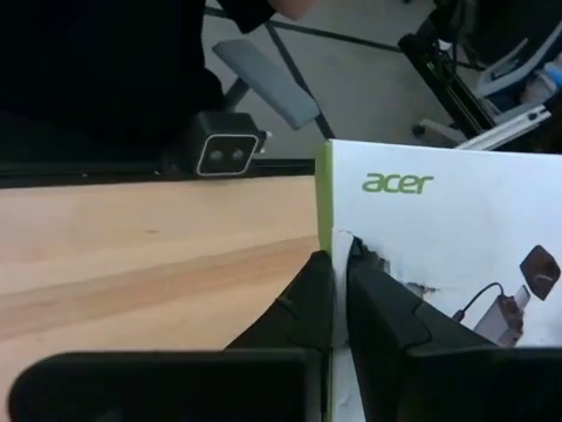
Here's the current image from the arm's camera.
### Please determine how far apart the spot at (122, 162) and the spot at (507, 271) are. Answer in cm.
26.5 cm.

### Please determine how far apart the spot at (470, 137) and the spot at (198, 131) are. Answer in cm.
45.2 cm.

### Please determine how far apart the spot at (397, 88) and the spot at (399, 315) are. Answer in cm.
267.2 cm.

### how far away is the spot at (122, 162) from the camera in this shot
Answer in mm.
291 mm.

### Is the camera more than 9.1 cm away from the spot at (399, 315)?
No.

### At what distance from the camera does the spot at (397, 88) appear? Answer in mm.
2490 mm.

